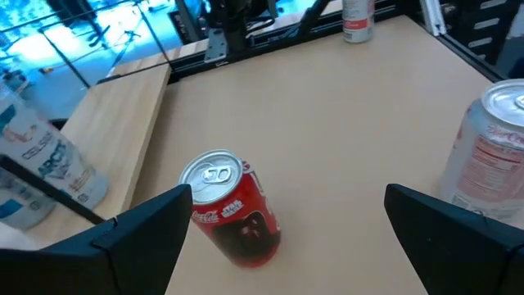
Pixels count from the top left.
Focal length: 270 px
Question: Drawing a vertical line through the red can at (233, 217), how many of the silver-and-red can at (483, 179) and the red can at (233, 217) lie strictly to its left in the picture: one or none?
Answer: none

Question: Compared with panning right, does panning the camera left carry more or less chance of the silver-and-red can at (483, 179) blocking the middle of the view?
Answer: less

